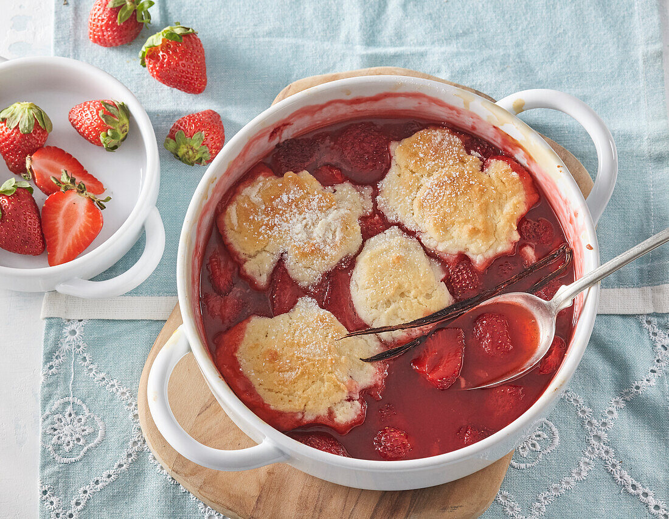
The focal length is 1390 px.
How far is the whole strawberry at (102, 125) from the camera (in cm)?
89.5
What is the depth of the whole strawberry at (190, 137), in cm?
89.7
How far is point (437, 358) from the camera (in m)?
0.784
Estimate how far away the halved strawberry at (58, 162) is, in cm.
89.0
